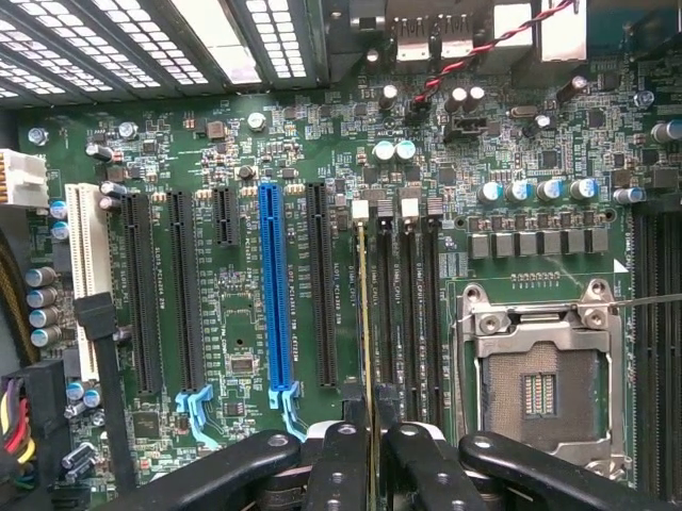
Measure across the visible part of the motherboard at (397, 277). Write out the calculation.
True span ≈ 26.3 cm
Edge pixels: (57, 291), (634, 269)
Span in pixels = sqrt((634 - 57)^2 + (291 - 269)^2) = 577 px
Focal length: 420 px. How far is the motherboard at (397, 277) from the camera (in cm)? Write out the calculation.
Depth = focal length * true span / span in pixels = 420 * 26.3 / 577 = 19.1 cm
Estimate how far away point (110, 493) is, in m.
0.20
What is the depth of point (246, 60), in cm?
15.6
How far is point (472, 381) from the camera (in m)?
0.19
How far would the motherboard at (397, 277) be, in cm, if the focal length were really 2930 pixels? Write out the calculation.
Depth = focal length * true span / span in pixels = 2930 * 26.3 / 577 = 133.6 cm
